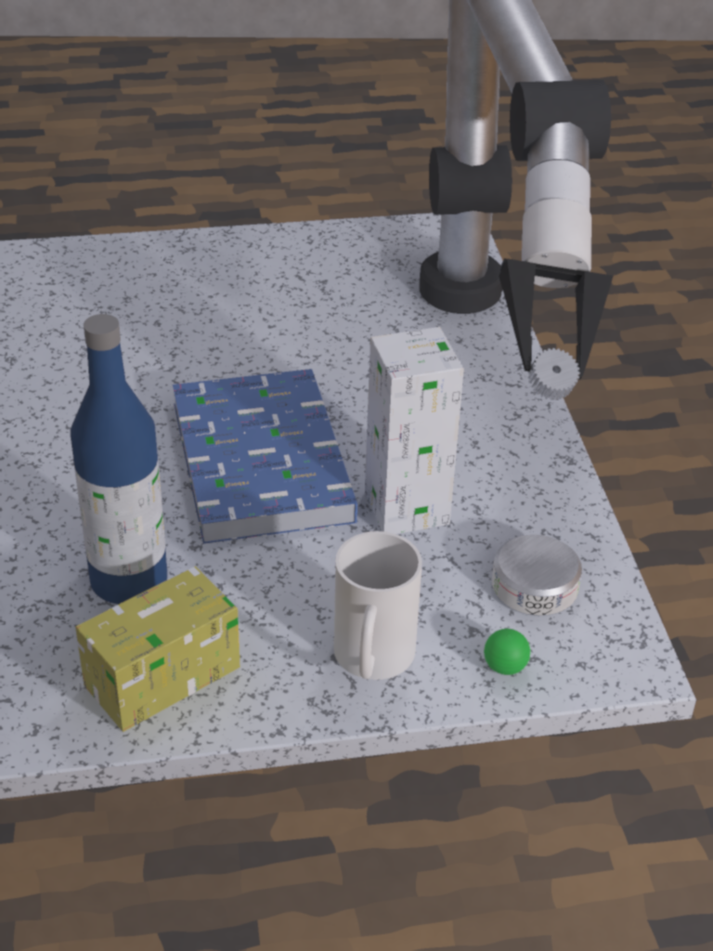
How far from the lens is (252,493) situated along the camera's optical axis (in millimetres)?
1485

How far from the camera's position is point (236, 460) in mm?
1524

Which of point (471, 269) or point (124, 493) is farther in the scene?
point (471, 269)

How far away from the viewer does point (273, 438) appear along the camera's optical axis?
1.552 meters

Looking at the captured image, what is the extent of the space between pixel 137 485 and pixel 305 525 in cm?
23.0

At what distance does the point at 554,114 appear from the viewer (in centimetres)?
143.3

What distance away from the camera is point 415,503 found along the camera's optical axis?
4.803ft

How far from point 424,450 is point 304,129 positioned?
251.1 cm

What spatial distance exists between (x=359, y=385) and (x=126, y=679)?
54.7 cm

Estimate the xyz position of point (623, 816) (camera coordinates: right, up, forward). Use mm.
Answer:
(397, -507, 2164)

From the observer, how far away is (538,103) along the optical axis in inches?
56.36

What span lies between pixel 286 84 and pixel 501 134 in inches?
24.47

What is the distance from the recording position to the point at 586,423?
2.873m

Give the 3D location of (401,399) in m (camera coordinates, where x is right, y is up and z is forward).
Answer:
(0.042, 0.071, 1.370)

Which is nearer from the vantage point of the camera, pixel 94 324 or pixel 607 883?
pixel 94 324

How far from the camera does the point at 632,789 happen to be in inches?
86.67

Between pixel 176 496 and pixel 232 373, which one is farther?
pixel 232 373
